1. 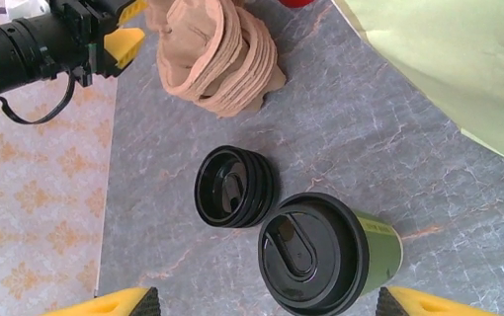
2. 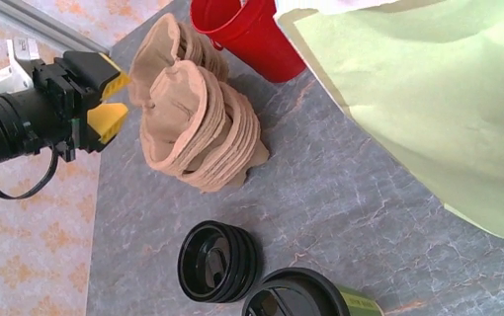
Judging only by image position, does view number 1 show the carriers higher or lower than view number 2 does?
higher
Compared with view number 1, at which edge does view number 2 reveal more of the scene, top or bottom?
top
